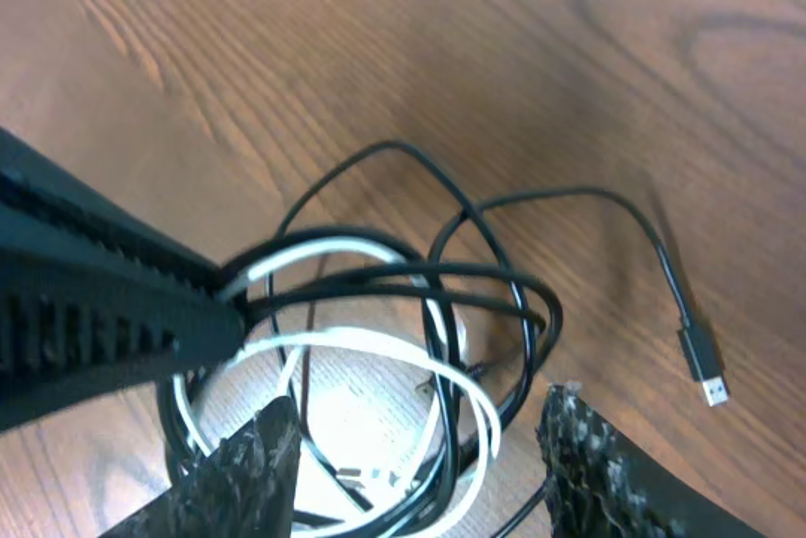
[request] Where is the black USB plug left-right relative to the gripper fingers, and how far (centimeters)?
[reply] right by 15.2
[request] how far in front of the tool tip is the black USB plug, along the approach
I need it in centimeters. Digits only.
[reply] 14.2
